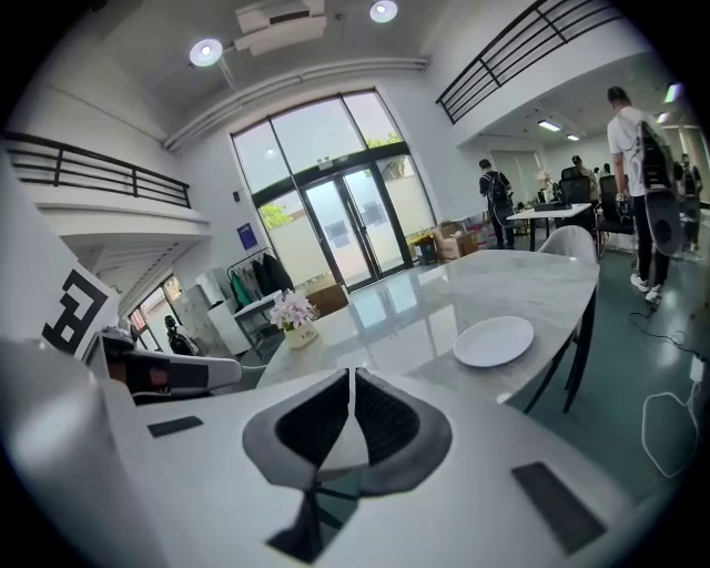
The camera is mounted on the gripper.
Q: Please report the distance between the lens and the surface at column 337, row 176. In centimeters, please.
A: 299.8 cm
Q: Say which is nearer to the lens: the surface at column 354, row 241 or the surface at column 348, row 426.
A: the surface at column 348, row 426
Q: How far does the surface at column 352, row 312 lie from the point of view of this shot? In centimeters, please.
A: 72.7 cm
